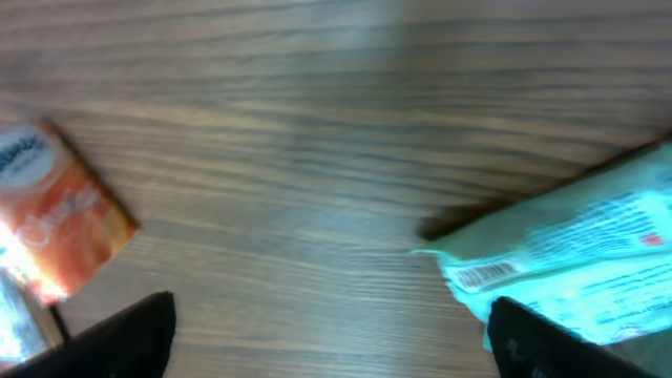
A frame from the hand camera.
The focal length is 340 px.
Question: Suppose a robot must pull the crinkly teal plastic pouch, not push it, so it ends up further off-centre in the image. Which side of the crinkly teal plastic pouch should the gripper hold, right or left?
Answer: right

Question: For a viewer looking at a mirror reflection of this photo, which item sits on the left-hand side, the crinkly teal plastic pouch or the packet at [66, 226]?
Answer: the crinkly teal plastic pouch

